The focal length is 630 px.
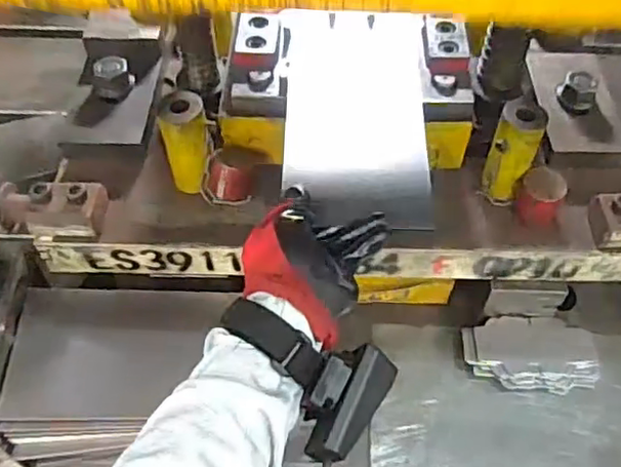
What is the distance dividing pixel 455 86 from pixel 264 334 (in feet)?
1.048

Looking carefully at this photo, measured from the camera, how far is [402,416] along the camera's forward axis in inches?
24.37

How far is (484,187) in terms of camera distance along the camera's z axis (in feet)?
1.987

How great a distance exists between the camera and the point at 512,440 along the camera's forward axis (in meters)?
0.602

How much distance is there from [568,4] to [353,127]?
13.00 inches

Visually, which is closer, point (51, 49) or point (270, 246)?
point (270, 246)

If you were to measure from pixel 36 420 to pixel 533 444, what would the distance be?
0.447 meters

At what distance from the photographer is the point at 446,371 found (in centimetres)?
64.5

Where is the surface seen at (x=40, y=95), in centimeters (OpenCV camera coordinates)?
(-38.0, -19.5, 90.7)

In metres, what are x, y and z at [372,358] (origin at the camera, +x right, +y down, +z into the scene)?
(0.038, 0.076, 0.390)

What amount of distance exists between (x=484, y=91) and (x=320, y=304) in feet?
1.127

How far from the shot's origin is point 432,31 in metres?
0.616

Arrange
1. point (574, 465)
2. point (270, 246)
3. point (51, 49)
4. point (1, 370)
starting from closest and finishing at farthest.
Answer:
point (270, 246) → point (1, 370) → point (574, 465) → point (51, 49)

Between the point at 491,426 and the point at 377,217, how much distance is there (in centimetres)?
26.5

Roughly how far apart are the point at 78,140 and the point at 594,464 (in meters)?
0.587

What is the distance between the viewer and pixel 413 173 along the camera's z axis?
52.6 centimetres

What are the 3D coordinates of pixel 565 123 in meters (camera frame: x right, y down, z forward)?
(0.264, -0.114, 0.641)

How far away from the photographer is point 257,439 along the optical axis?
356 mm

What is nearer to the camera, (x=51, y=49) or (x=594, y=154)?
(x=594, y=154)

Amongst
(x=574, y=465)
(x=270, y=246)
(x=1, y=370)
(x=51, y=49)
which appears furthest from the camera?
(x=51, y=49)

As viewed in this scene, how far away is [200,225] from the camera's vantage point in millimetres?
618

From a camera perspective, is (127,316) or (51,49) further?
(51,49)

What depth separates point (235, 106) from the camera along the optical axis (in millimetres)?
578
